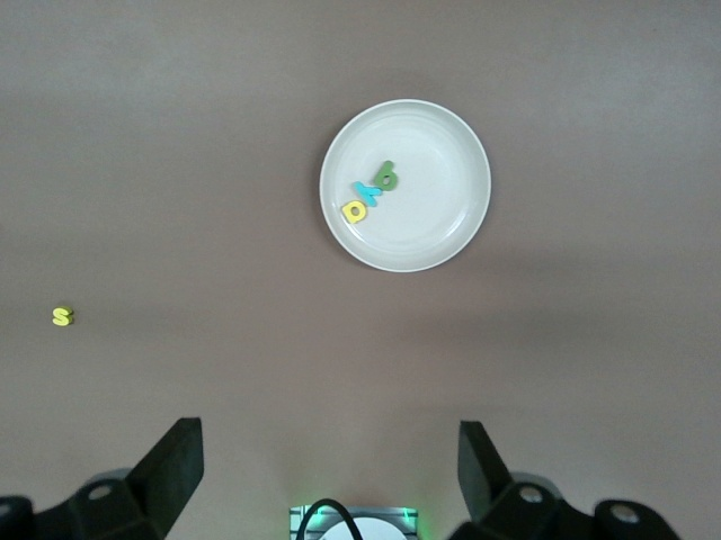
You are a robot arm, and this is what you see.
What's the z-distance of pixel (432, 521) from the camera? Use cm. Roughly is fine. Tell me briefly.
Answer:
The depth of pixel (432, 521) is 68 centimeters.
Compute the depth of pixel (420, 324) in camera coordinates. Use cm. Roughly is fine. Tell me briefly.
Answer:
The z-distance from the camera to pixel (420, 324) is 58 centimeters.
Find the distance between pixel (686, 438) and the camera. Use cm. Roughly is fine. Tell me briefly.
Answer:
The distance from the camera to pixel (686, 438) is 64 centimeters.
